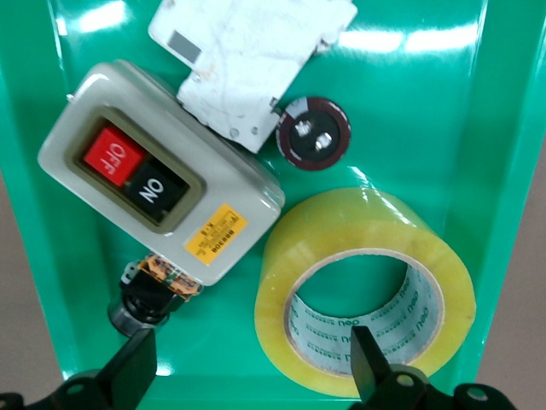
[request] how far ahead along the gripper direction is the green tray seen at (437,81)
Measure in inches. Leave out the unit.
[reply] 0.7
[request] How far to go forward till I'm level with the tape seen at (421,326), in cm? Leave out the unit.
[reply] 1.8
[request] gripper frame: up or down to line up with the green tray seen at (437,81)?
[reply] up
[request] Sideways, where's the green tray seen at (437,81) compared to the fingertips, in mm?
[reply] 94 to the right
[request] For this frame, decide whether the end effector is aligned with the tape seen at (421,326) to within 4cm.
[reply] no
